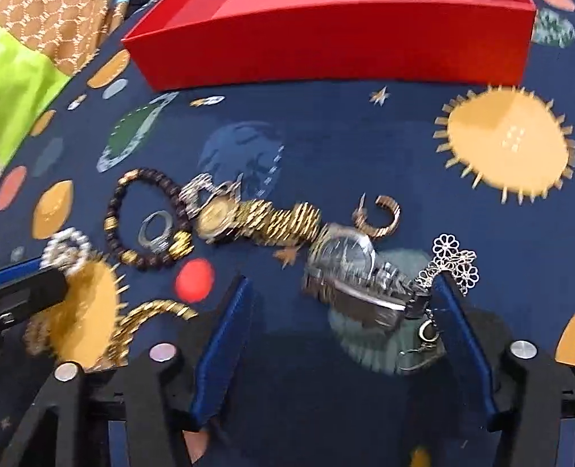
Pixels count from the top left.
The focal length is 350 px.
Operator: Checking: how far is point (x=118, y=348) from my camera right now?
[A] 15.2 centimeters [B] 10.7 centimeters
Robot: [A]
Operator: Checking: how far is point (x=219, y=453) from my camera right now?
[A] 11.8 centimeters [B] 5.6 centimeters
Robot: [A]
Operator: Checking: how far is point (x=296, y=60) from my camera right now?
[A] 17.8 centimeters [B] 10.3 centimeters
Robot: [A]
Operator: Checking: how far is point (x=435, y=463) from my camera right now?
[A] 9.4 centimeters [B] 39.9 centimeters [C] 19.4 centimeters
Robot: [A]
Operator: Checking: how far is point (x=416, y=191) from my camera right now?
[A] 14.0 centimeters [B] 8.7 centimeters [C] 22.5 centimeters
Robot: [A]
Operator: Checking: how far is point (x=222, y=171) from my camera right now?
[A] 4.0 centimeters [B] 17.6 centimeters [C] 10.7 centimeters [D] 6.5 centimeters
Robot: [B]
